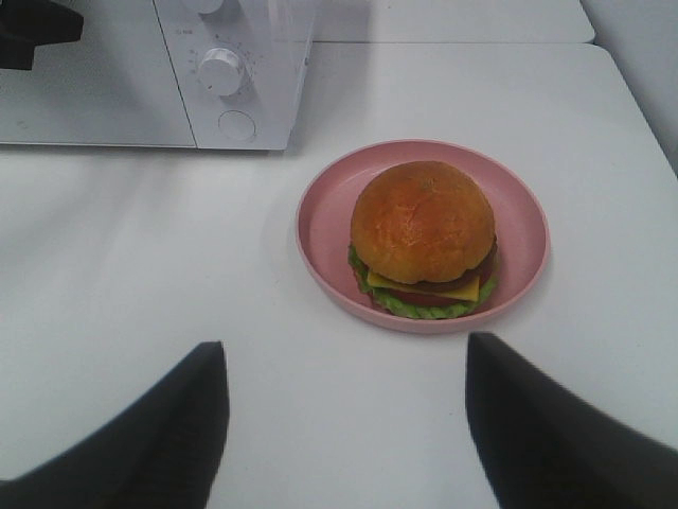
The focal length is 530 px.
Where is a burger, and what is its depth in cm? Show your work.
Position in the image: (422, 249)
Edges: (423, 161), (423, 318)
Apparent span = 318 - 161 = 157 px
Actual span ≈ 11.3 cm
Distance from the camera = focal length × actual span / apparent span = 530 × 11.3 / 157 = 38.1 cm
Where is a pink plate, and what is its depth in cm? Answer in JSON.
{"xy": [328, 200], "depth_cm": 48.6}
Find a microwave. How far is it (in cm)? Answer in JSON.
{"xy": [138, 73], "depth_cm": 47.3}
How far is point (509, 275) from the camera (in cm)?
42.6
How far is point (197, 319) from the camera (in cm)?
41.6
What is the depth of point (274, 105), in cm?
48.8
